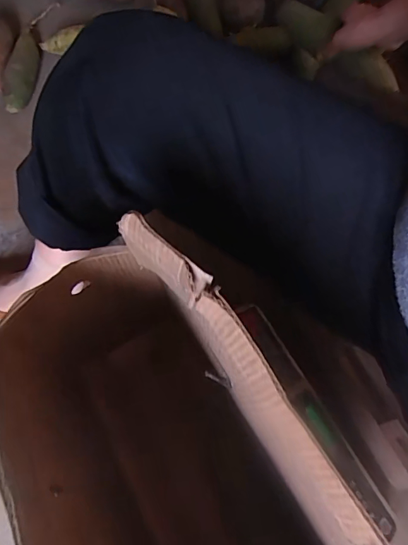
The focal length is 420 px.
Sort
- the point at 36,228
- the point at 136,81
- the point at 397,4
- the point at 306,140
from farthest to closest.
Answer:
the point at 397,4, the point at 36,228, the point at 306,140, the point at 136,81

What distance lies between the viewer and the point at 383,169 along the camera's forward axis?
0.334 meters

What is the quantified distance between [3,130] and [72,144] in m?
0.502

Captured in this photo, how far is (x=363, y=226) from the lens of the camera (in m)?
0.347

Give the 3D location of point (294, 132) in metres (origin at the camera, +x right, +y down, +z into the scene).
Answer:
(0.071, -0.111, 0.332)

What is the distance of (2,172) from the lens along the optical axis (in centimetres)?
72.5

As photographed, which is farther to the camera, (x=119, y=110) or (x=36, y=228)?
(x=36, y=228)

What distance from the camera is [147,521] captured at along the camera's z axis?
0.516m

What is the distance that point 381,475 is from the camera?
0.602 meters

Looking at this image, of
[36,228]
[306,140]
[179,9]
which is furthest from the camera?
[179,9]

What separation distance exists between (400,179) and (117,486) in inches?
17.45

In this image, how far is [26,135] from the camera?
743 millimetres

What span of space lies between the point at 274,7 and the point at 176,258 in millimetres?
735

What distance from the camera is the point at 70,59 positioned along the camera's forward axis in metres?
0.301

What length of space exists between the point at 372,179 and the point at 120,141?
7.79 inches

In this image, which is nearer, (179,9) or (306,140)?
(306,140)

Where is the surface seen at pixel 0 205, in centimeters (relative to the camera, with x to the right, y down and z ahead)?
(-36.3, -12.0, 72.0)

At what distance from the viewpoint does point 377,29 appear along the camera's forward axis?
0.519m

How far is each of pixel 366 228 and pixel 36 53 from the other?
73.4 cm

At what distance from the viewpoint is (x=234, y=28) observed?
0.784 meters

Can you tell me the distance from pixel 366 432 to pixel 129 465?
312mm

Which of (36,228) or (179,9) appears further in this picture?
(179,9)

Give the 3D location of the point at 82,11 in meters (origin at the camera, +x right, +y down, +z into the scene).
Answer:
(-0.262, -0.565, 0.839)
